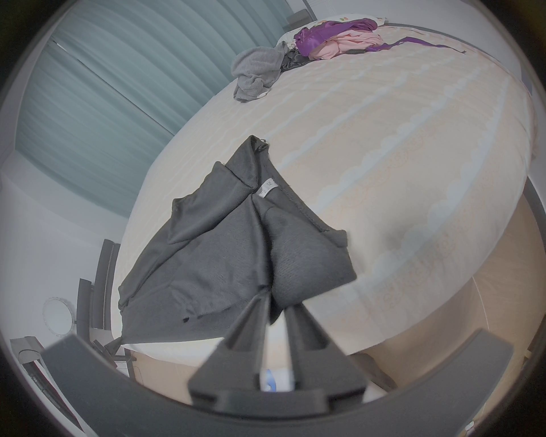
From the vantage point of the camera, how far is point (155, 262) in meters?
0.27

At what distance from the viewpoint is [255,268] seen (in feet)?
0.44

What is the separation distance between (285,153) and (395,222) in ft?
0.48

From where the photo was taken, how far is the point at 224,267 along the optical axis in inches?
6.43

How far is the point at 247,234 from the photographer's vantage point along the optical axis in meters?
0.16

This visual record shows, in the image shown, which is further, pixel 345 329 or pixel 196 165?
pixel 196 165

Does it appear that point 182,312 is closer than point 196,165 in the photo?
Yes

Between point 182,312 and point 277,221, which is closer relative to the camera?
point 277,221

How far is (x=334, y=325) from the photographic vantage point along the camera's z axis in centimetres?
8.8

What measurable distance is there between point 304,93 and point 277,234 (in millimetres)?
270

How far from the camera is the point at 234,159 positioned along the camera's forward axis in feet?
0.69

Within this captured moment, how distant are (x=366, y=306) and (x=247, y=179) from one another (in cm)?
18.0

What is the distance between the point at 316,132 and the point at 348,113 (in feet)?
0.17

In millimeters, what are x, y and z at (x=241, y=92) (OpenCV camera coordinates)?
(-89, -355, 332)

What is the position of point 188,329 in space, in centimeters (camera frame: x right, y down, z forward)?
(-12.3, 16.0, 16.5)

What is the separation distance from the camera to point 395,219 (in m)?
0.09

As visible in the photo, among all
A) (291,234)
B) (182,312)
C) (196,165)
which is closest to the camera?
(291,234)

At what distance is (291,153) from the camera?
0.17 metres

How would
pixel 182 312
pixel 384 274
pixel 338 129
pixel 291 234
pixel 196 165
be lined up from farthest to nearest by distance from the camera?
pixel 196 165 > pixel 182 312 > pixel 338 129 > pixel 291 234 > pixel 384 274

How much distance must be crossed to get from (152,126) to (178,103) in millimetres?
370

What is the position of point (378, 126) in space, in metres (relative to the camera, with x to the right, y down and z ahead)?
(0.117, -0.102, 0.126)

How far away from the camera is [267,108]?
0.27 m

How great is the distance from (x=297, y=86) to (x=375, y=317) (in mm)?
399
